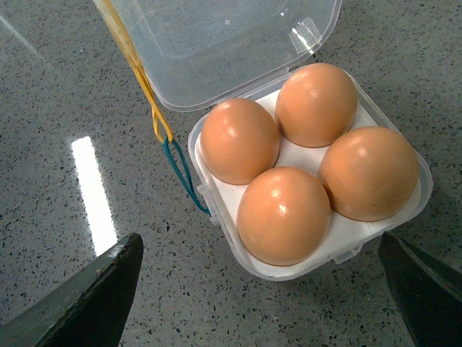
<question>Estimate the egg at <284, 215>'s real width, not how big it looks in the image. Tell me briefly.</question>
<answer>Roughly 0.042 m.</answer>
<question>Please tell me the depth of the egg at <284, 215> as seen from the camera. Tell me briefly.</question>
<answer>Around 0.118 m.</answer>
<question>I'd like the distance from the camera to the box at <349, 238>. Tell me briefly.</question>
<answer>About 0.134 m from the camera.</answer>
